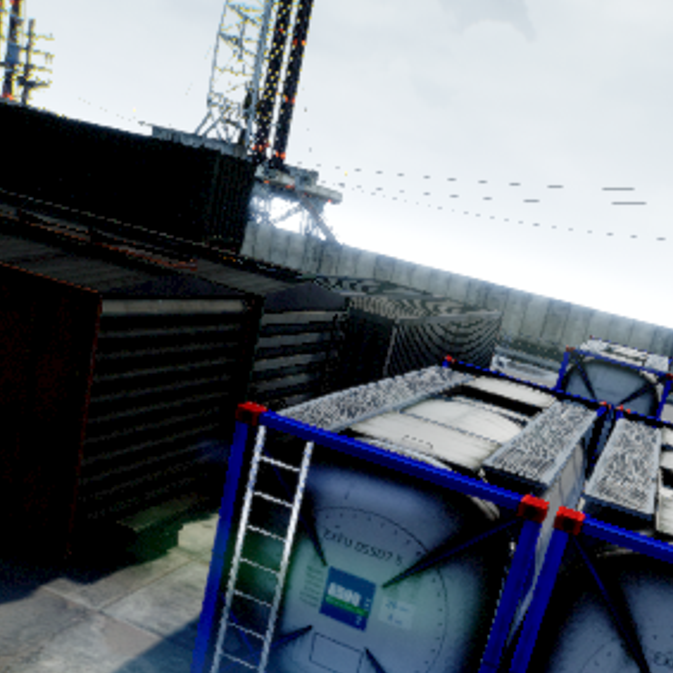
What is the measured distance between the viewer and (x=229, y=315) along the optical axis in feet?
36.3

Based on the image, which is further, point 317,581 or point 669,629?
point 317,581

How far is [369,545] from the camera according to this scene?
263 inches

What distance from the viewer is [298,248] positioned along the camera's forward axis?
165ft

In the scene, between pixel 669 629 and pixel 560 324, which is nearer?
pixel 669 629

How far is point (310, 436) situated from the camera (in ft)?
22.5

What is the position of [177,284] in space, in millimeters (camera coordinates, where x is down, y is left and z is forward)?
(-585, 1945, 9911)

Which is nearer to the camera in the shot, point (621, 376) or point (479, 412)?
point (479, 412)

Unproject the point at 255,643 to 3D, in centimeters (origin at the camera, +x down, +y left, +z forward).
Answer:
(307, 79, 732)

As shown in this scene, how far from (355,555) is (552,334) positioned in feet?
128

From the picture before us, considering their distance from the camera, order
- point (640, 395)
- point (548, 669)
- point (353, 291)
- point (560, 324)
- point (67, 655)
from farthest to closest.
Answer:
point (560, 324), point (353, 291), point (640, 395), point (67, 655), point (548, 669)

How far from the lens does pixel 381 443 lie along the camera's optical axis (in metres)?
7.10

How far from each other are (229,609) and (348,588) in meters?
1.33

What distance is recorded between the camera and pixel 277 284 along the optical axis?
1255 centimetres

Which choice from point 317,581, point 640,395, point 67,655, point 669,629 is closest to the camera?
point 669,629

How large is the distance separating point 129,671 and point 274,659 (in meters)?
1.56

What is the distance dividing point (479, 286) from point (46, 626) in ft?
130

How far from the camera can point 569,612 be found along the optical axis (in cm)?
612

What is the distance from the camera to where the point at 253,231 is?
5151cm

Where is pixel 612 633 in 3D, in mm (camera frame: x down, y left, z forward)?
(2479, -2305, 5890)

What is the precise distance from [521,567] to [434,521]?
2.89 feet

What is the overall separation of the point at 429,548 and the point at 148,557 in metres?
5.06

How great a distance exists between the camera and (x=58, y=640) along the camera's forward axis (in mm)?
7940
